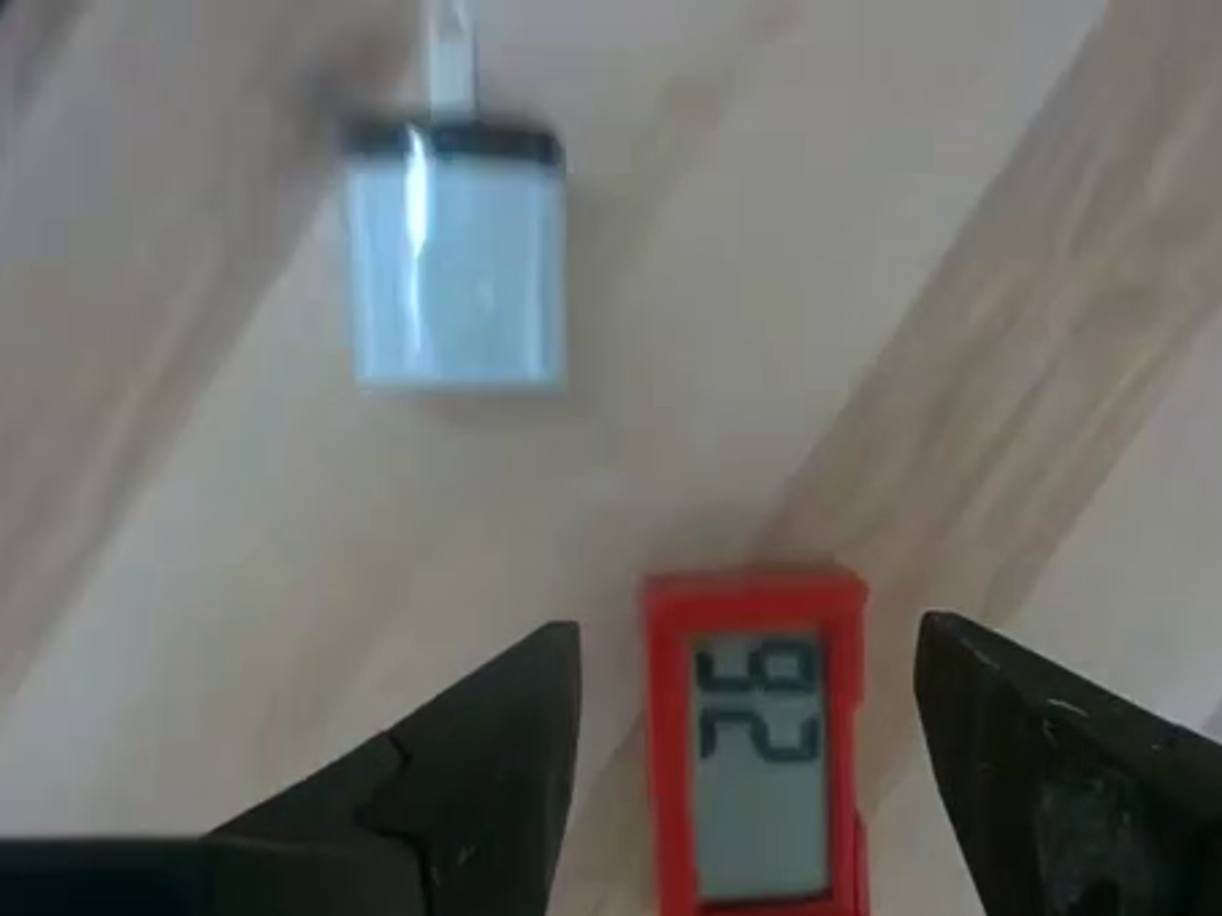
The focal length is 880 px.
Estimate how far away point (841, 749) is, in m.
0.14
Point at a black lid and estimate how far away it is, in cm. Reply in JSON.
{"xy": [453, 136], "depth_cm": 10.9}
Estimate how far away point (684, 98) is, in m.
0.14
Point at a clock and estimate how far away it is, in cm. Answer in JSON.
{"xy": [757, 632], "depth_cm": 13.7}
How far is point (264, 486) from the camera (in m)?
0.14
